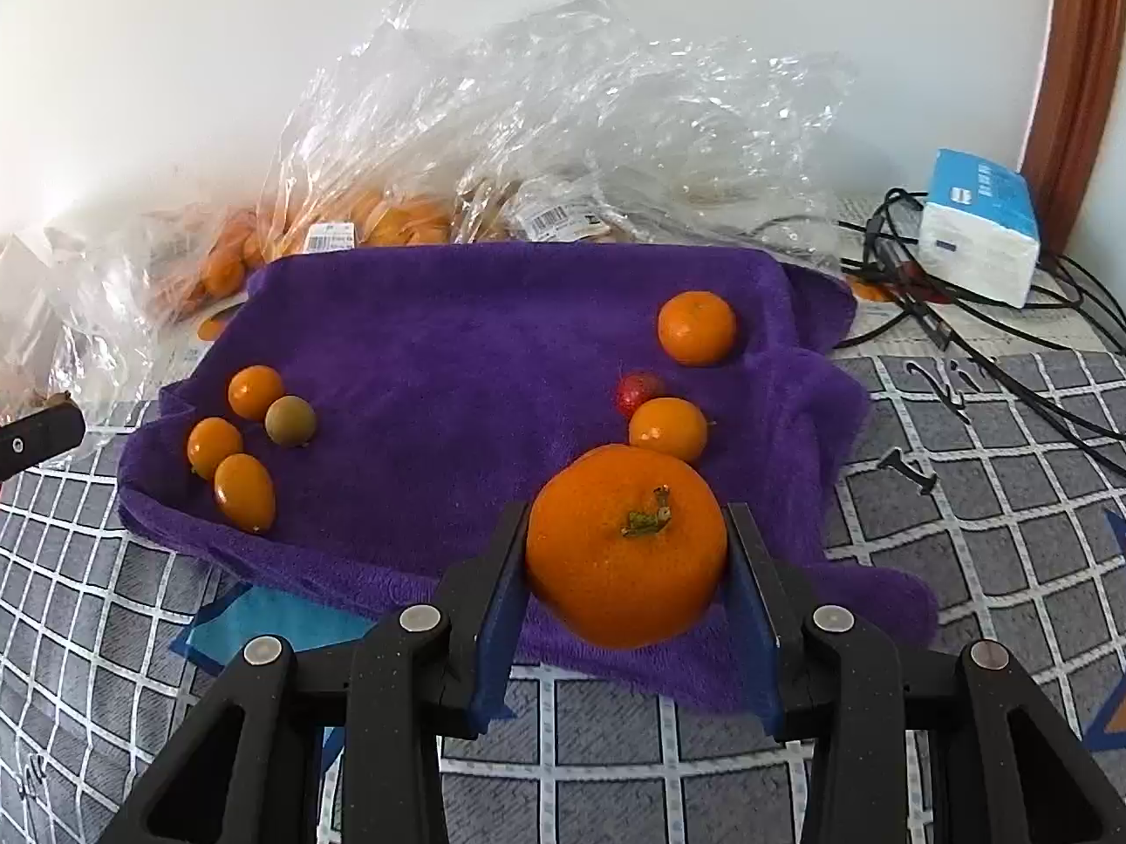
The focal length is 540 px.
The breadth of the mandarin is about 40 mm.
The small red fruit is at a depth of 240 mm.
The segment joining the purple towel at (x=475, y=345) and the grey checked cloth at (x=1008, y=450) has a length of 294 mm.
